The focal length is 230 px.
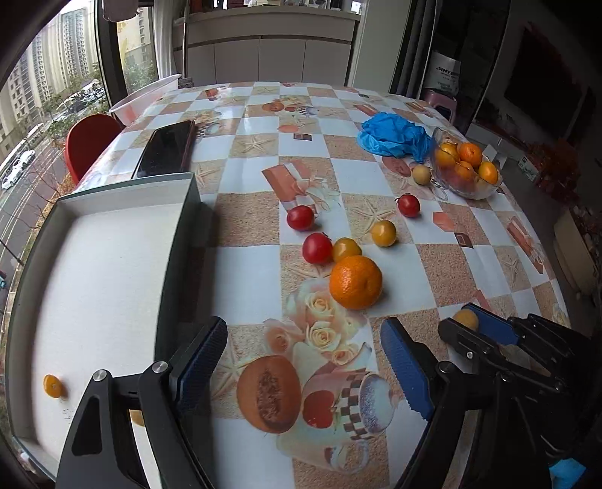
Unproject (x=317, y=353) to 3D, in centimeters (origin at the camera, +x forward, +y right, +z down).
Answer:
(14.8, 0.9, 6.5)

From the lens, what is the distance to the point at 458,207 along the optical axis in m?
0.251

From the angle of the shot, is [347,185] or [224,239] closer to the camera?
[224,239]

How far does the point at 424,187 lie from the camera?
261mm

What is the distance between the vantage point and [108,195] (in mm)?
178

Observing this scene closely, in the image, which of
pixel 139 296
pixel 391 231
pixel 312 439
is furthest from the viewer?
pixel 391 231

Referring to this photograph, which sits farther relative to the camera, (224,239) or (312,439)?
(224,239)

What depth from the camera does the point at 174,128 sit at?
28.5 centimetres

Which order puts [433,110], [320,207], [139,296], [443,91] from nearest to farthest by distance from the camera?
[139,296]
[320,207]
[433,110]
[443,91]

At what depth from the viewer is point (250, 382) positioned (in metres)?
0.132

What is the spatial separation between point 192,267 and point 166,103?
465 millimetres

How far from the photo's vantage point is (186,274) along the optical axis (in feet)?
0.555

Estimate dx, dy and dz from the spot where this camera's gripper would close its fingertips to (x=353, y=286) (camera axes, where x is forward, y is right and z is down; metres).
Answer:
(0.016, 0.032, -0.016)

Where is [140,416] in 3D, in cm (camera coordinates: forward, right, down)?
(9.9, -11.0, 10.7)

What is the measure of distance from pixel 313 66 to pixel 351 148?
1.358m

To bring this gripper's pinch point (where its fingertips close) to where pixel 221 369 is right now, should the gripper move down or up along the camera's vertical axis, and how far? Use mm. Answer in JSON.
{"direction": "down", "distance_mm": 40}

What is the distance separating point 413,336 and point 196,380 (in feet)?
0.499

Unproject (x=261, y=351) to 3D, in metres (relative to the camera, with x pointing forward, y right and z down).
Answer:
(0.144, -0.028, 0.063)

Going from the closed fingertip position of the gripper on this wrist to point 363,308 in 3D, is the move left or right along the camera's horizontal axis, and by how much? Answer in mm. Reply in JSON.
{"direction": "right", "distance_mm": 41}

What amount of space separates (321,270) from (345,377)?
0.273ft

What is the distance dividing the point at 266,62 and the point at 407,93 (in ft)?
3.104

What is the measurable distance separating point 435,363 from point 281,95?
511 millimetres

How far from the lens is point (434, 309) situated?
0.559ft

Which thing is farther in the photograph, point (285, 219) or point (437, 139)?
point (437, 139)

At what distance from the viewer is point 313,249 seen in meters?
0.172

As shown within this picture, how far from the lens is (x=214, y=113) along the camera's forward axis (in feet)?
1.107

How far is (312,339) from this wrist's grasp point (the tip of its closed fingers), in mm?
31
